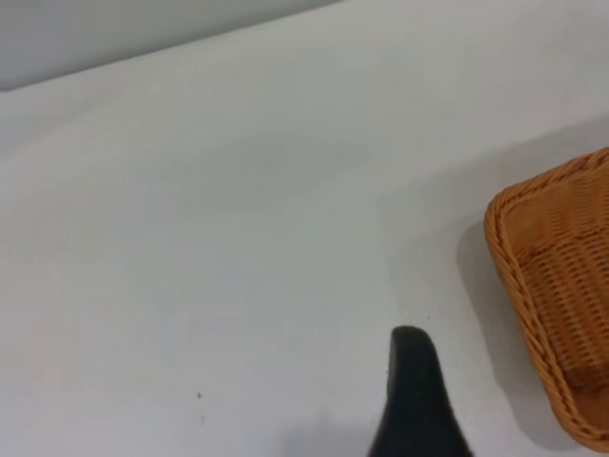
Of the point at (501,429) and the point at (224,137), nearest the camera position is the point at (501,429).
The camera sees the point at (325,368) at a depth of 0.51 m.
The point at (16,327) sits 0.55 m from the camera.
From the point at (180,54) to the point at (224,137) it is 0.12 m.
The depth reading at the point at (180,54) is 0.63 m.
